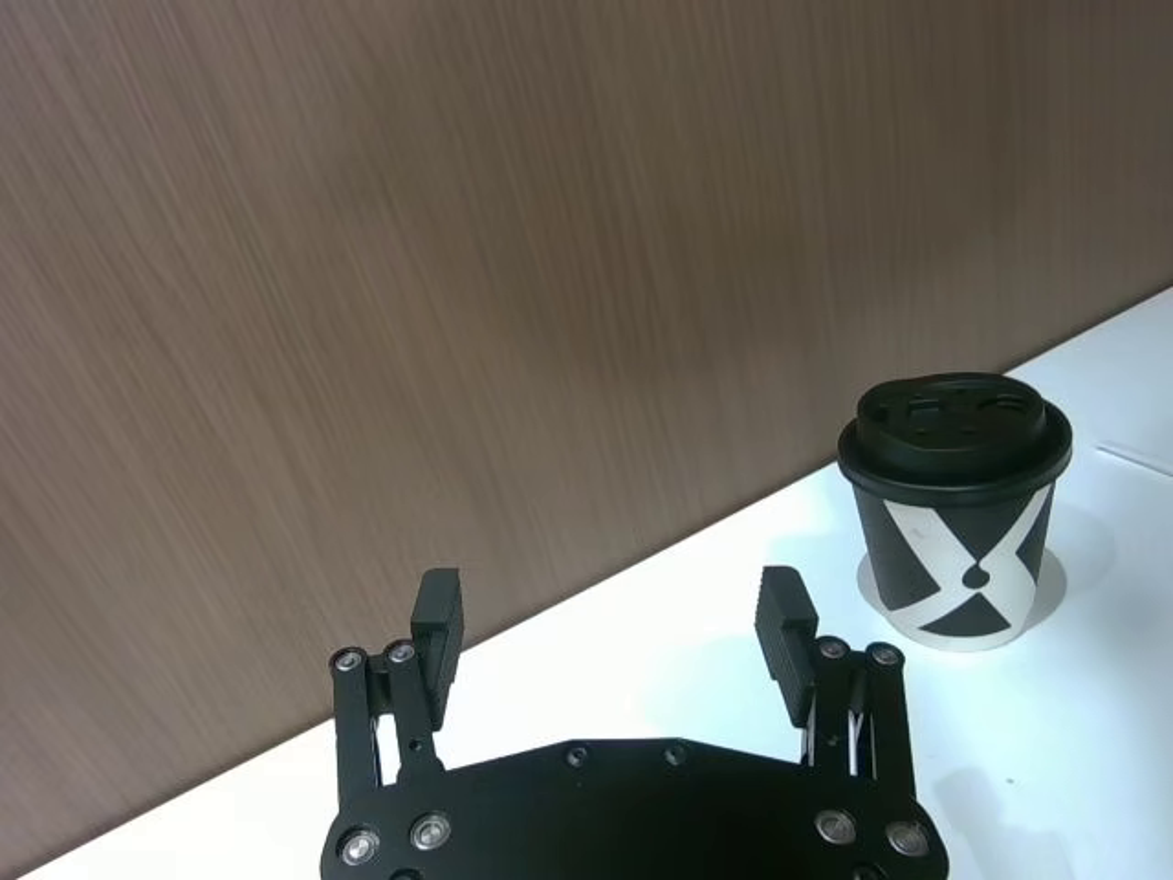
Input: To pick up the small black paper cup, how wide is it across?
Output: 7.9cm
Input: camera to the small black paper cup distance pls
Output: 27.7cm
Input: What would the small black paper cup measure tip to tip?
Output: 12.2cm
